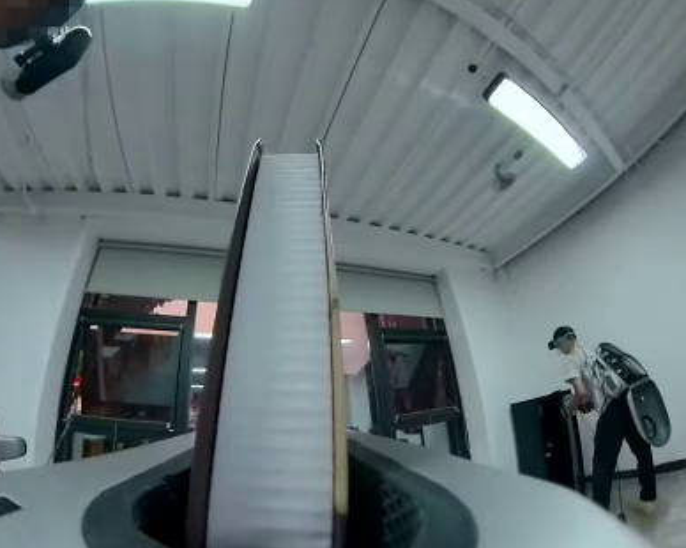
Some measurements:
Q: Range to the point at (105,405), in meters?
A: 1.35 meters
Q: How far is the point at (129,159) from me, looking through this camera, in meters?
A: 1.62 meters
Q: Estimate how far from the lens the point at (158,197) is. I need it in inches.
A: 77 inches
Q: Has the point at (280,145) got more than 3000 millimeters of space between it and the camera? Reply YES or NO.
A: NO
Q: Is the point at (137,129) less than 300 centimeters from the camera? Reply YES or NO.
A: YES
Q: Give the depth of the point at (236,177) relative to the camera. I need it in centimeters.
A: 204 centimeters
